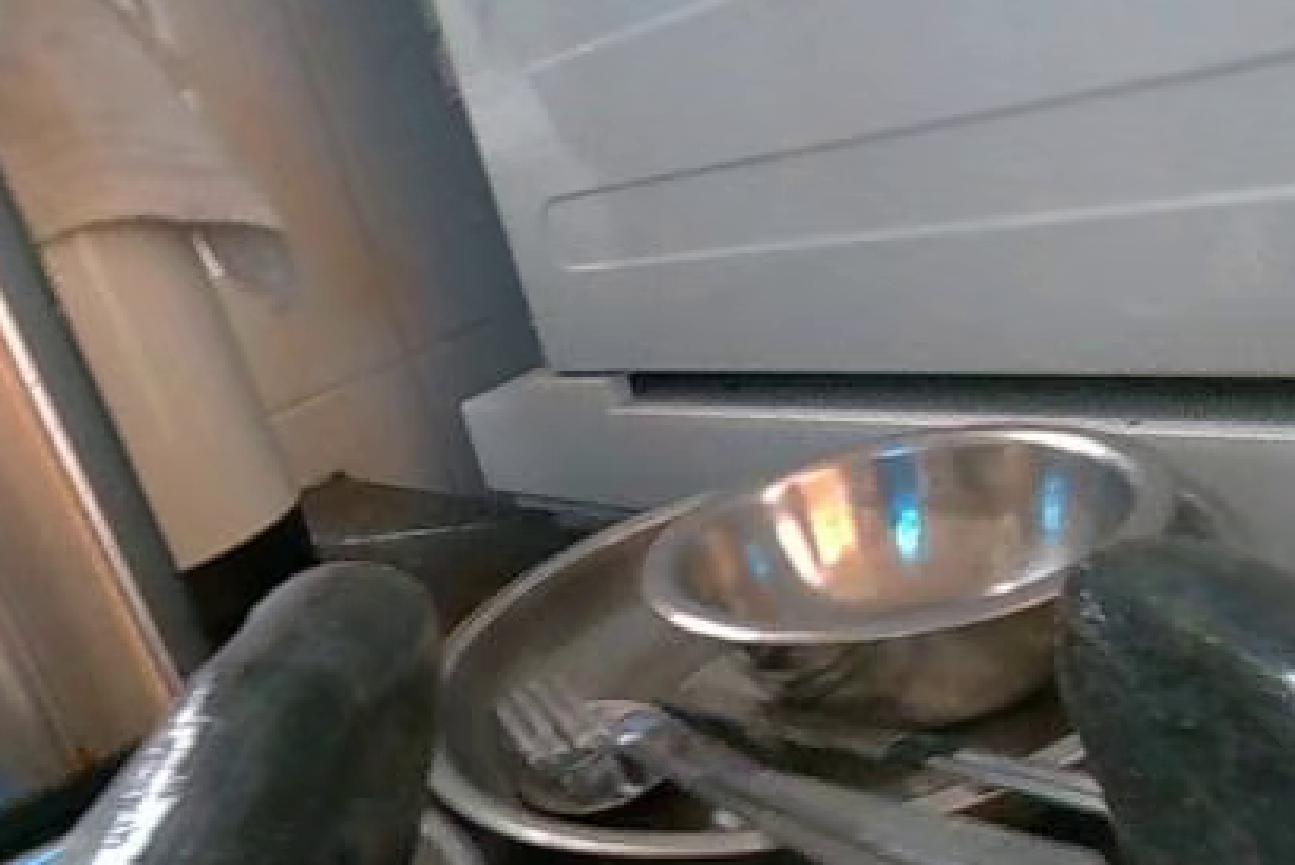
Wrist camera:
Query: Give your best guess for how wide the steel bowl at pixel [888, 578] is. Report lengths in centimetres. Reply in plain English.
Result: Edge to edge, the steel bowl at pixel [888, 578] spans 10.4 cm.
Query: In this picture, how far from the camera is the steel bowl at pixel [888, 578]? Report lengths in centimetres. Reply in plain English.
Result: In this image, the depth of the steel bowl at pixel [888, 578] is roughly 32.1 cm.
